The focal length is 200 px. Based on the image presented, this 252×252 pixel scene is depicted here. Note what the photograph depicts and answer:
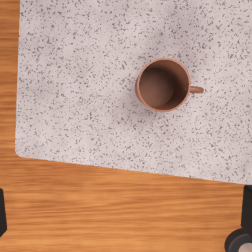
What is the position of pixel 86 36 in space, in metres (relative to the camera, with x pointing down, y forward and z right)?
(-0.183, 0.398, -0.079)

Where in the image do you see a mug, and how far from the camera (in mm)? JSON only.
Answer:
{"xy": [164, 84], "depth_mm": 408}

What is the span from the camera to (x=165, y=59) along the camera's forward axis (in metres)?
0.305

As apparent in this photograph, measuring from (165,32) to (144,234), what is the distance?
18.09 inches

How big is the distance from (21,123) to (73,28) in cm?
22.9

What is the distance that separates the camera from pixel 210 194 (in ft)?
1.484

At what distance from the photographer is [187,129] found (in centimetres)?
42.7

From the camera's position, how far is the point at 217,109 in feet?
1.376

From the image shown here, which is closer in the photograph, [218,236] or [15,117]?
[15,117]

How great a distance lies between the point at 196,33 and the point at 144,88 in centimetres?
15.0

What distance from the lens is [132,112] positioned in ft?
1.384

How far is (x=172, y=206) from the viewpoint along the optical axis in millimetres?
458

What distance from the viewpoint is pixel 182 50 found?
0.400 meters

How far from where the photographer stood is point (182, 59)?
0.404 metres

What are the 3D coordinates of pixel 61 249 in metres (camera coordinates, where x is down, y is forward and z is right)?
(0.301, 0.478, -0.158)

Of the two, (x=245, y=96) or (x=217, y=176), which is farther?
(x=217, y=176)

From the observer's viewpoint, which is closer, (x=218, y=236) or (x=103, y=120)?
(x=103, y=120)

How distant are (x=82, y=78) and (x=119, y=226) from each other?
0.353 m
